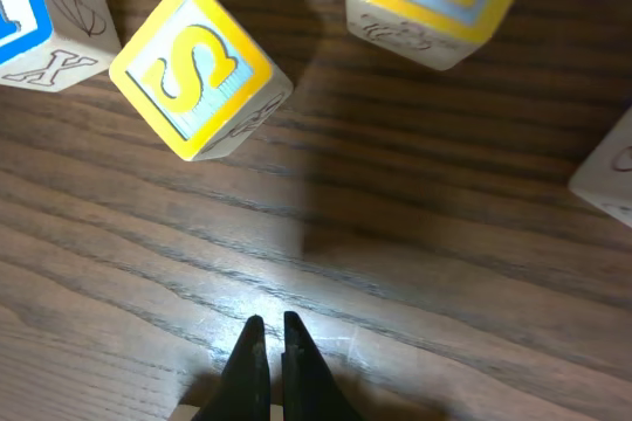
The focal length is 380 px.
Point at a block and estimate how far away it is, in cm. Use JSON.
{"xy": [194, 75], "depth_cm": 8.4}
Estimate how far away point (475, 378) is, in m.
0.11
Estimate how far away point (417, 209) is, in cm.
10.7
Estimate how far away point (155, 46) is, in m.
0.09
